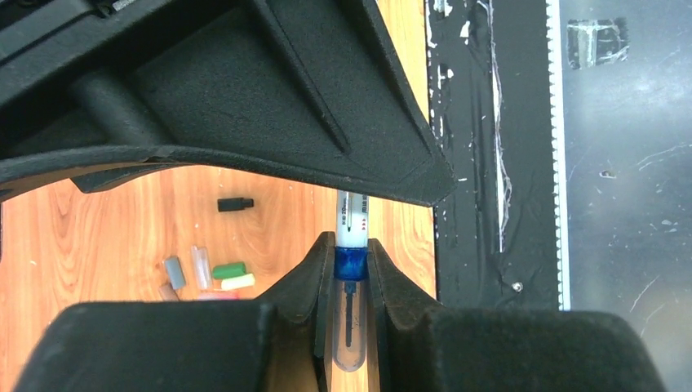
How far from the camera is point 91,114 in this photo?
0.075 meters

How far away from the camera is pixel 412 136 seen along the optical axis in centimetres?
10.3

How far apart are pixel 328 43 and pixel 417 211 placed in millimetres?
270

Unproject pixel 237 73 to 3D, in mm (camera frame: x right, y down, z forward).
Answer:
(-28, -31, 86)

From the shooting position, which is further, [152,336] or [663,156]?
[663,156]

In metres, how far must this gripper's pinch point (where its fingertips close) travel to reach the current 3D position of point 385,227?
0.203

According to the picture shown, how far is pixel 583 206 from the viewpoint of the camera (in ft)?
1.125

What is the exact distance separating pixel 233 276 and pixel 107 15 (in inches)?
12.16

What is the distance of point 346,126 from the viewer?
3.83 inches

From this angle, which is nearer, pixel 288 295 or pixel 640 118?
pixel 288 295

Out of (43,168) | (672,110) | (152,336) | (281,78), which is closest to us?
(152,336)

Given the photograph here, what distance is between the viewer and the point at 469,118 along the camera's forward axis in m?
0.346

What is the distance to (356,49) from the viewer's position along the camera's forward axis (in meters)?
0.095

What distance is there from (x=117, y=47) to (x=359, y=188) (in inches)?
2.52

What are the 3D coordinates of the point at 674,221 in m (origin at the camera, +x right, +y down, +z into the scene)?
(0.316, 0.022, 0.341)

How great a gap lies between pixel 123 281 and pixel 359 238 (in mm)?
342

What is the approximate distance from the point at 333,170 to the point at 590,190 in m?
0.342

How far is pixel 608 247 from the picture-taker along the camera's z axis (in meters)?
0.343

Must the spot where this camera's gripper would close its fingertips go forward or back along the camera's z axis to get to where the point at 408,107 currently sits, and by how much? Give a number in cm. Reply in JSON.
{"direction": "back", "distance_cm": 5.1}

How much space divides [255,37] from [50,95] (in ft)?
0.146

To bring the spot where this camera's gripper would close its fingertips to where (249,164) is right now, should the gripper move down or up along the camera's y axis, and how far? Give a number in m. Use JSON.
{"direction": "up", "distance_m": 0.027}

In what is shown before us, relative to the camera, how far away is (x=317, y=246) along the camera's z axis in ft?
0.423

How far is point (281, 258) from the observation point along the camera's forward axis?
0.352 meters

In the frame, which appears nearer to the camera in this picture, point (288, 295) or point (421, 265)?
point (288, 295)

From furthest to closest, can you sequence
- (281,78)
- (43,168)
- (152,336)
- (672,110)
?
1. (672,110)
2. (281,78)
3. (43,168)
4. (152,336)

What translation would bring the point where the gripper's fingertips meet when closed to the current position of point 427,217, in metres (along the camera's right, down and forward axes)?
(0.075, -0.001, 0.199)

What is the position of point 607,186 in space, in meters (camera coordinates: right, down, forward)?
(0.251, -0.013, 0.342)
